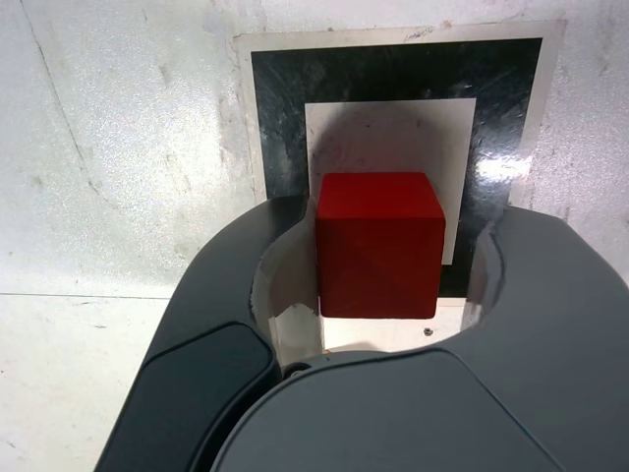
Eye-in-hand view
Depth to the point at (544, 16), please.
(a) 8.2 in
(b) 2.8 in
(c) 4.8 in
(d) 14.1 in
c
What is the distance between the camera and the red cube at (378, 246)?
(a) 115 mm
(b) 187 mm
a
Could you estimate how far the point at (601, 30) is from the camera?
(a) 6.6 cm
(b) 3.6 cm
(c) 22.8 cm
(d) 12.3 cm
d
